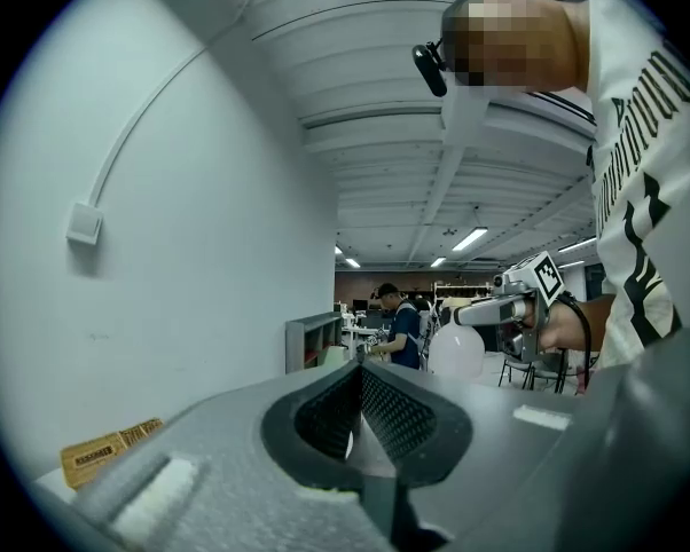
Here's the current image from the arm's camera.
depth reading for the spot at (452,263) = 4.9 m
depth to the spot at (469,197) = 2.1 m
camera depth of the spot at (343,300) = 5.3 m
